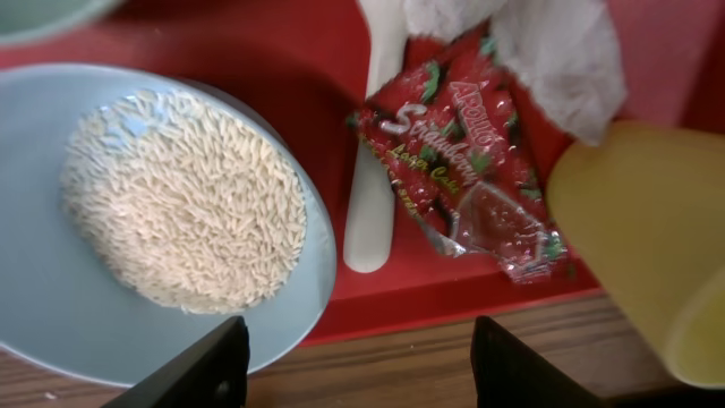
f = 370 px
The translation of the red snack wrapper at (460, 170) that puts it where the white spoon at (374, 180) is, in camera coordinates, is 3.5cm left, 0.4cm down and 0.7cm forward.
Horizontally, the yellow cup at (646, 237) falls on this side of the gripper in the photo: right
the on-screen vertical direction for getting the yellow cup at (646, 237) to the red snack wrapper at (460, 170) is up
